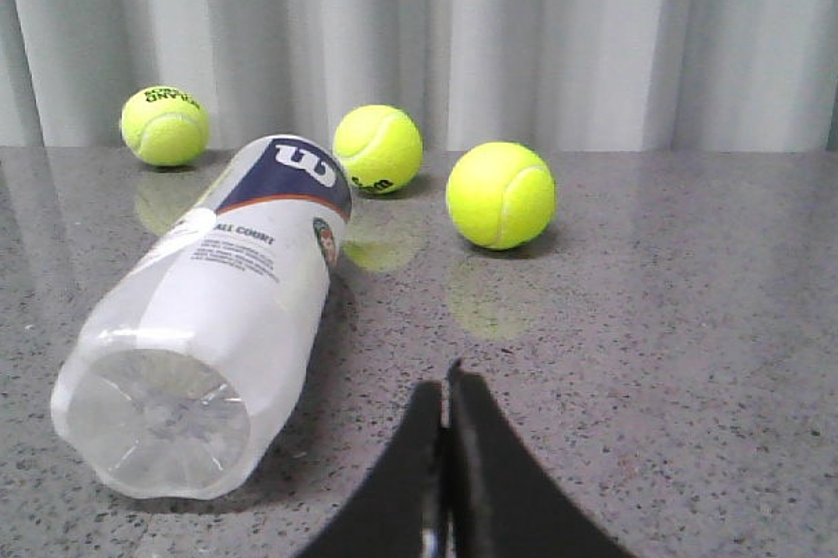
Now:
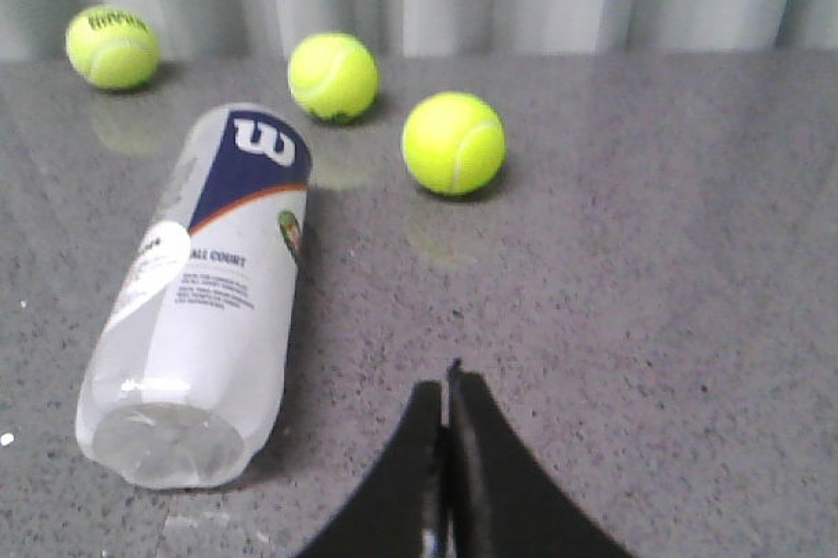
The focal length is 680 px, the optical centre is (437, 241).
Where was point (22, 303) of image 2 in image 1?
[27, 327]
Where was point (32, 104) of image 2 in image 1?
[76, 175]
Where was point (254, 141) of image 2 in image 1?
[294, 160]
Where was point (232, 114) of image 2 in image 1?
[274, 140]
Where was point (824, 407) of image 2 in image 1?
out of view
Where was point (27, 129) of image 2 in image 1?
[66, 192]
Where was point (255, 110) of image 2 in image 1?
[299, 139]
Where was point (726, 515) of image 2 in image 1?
out of view
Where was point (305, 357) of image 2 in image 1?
[330, 383]
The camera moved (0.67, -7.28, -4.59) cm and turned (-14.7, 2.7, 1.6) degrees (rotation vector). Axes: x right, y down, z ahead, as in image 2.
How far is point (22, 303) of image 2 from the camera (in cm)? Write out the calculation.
Same point in image 1: (27, 327)
Lens distortion: small
With the camera's turn undone = (27, 327) rotated by (14.7, -2.7, -1.6) degrees = (-17, 164)
Shift in y = 164 − 303 = -139 px
Pixels from centre = 164 − 241 = -77 px
Depth = (focal length × move down − pixels from centre × move ahead) / shift = (680 × (-7.28) − (-77) × (-4.59)) / (-139) = (-4950.4 − 353.43) / (-139) = -5303.83 / (-139) = 38.2 cm
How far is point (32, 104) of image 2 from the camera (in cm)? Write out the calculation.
Same point in image 1: (76, 175)
Lens distortion: small
With the camera's turn undone = (76, 175) rotated by (14.7, -2.7, -1.6) degrees = (6, -3)
Shift in y = -3 − 104 = -107 px
Pixels from centre = -3 − 241 = -244 px
Depth = (focal length × move down − pixels from centre × move ahead) / shift = (680 × (-7.28) − (-244) × (-4.59)) / (-107) = (-4950.4 − 1119.96) / (-107) = -6070.36 / (-107) = 56.7 cm
